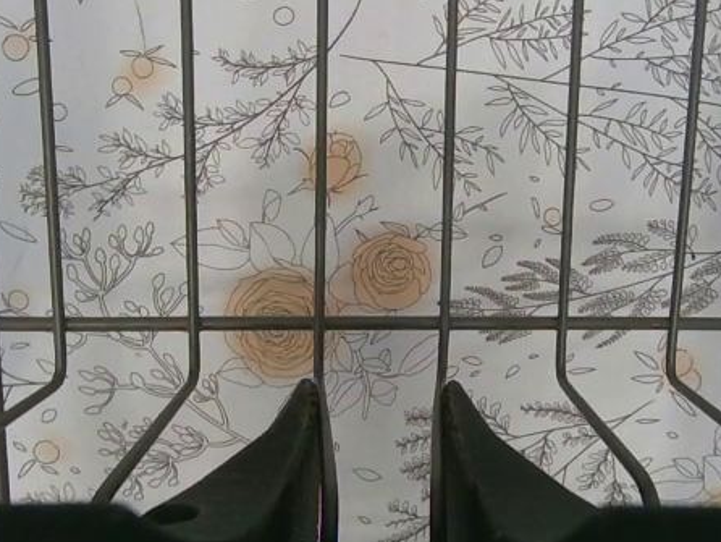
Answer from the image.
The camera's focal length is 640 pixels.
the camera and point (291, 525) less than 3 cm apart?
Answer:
Nope
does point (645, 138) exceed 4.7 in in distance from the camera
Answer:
Yep
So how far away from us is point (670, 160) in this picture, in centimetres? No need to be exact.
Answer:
20 cm
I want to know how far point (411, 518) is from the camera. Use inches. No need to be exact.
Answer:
9 in
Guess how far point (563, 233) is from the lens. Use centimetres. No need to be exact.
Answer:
21 cm
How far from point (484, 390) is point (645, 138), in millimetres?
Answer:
98 mm
